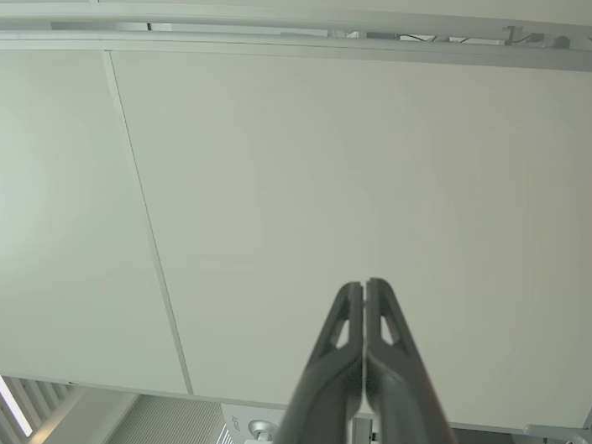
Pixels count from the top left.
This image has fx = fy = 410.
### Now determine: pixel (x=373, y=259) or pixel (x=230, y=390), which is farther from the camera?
Pixel (x=230, y=390).

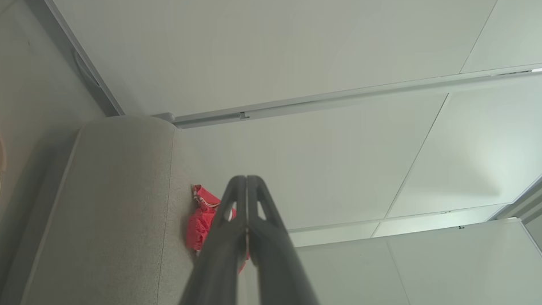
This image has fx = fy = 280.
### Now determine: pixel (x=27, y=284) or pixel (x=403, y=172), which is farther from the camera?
Pixel (x=403, y=172).

